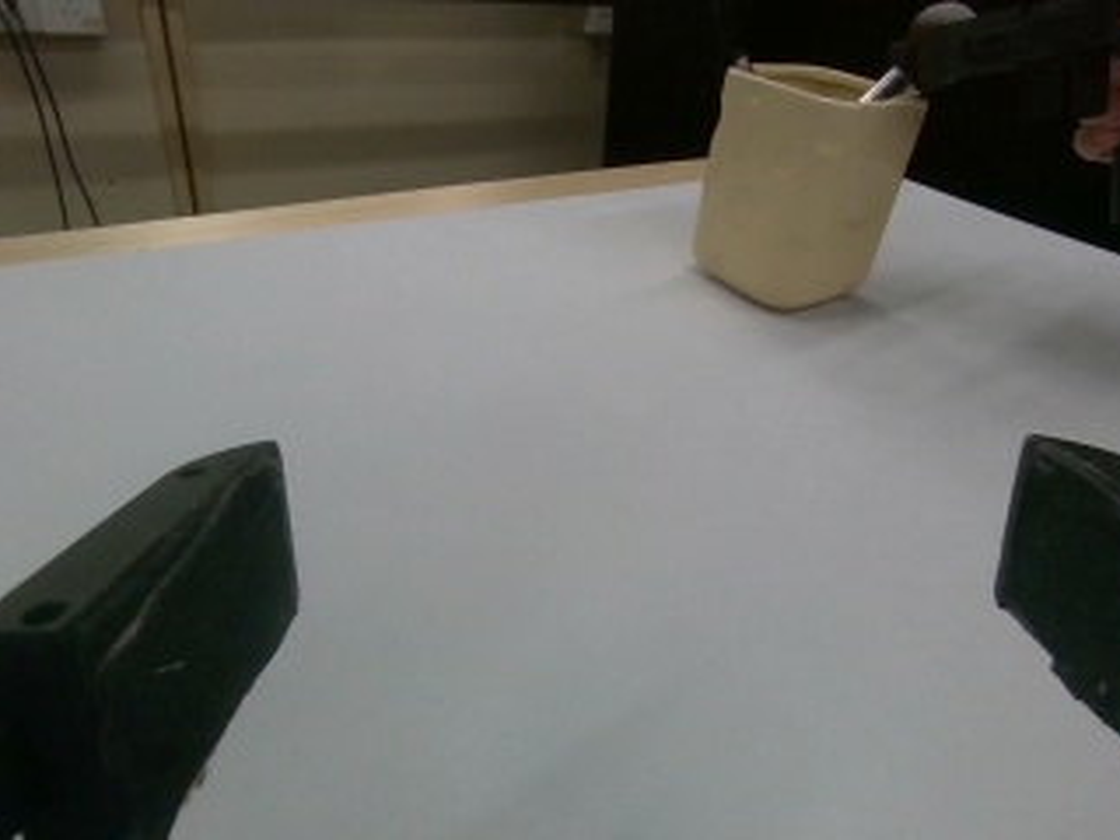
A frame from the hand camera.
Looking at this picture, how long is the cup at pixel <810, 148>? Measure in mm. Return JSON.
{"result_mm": 136}

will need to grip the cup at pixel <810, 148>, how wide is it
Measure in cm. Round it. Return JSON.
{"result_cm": 10}

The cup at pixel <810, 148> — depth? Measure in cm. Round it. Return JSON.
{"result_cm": 36}

